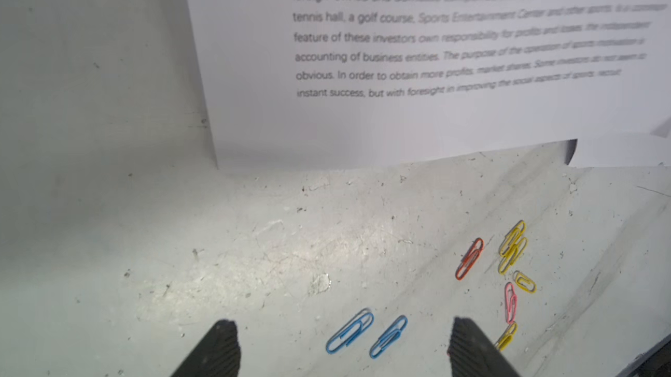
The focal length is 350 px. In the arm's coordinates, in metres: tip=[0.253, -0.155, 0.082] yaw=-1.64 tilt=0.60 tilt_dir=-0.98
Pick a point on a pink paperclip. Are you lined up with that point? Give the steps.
Pink paperclip: at (508, 289)
Spot straight below the gripper: (262, 243)
Gap right in the picture ≈ 0.171 m
Gap up in the picture ≈ -0.063 m
Picture right, in the arm's axes = (cos(yaw), sin(yaw)) = (cos(-1.64), sin(-1.64)) = (-0.069, -0.998)
Picture up, in the arm's axes = (-sin(yaw), cos(yaw)) = (0.998, -0.069)
Move = gap right * picture right + gap up * picture up = 0.171 * (-0.069, -0.998) + (-0.063) * (0.998, -0.069) = (-0.075, -0.166) m
Goal = tip + move = (0.253, -0.155) + (-0.075, -0.166) = (0.178, -0.321) m
Length of the move = sqrt((-0.075)^2 + (-0.166)^2) = 0.182 m
Lined up (within 0.02 m)? 0.182 >= 0.02, so no
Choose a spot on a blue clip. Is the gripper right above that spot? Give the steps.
Blue clip: at (394, 331)
Spot straight below the gripper: (262, 243)
Gap right in the picture ≈ 0.075 m
Gap up in the picture ≈ -0.063 m
Picture right, in the arm's axes = (cos(yaw), sin(yaw)) = (cos(-1.64), sin(-1.64)) = (-0.069, -0.998)
Picture up, in the arm's axes = (-sin(yaw), cos(yaw)) = (0.998, -0.069)
Move = gap right * picture right + gap up * picture up = 0.075 * (-0.069, -0.998) + (-0.063) * (0.998, -0.069) = (-0.068, -0.071) m
Goal = tip + move = (0.253, -0.155) + (-0.068, -0.071) = (0.185, -0.226) m
Length of the move = sqrt((-0.068)^2 + (-0.071)^2) = 0.098 m
Lined up (within 0.02 m)? 0.098 >= 0.02, so no
